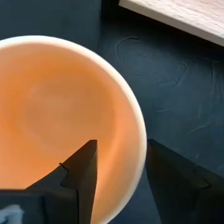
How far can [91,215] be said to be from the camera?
0.091 metres

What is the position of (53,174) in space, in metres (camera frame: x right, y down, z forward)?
(-0.019, 0.021, 0.065)

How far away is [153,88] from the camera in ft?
0.544

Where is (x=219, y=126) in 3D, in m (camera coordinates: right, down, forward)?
(0.092, 0.012, 0.176)

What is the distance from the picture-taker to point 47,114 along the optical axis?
13.5cm

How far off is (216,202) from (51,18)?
0.505ft

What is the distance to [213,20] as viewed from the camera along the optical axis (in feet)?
0.382

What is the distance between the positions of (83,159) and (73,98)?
0.064 meters

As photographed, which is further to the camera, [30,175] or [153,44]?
[153,44]

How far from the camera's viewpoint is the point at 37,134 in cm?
13.6

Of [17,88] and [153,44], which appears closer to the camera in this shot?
[17,88]

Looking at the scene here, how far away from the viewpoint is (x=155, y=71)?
0.164m

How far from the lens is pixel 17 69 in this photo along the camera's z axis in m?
0.101

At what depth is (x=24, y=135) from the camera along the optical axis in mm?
131

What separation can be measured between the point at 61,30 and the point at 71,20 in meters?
0.011

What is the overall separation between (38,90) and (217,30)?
0.113m

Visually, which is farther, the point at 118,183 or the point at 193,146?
the point at 193,146
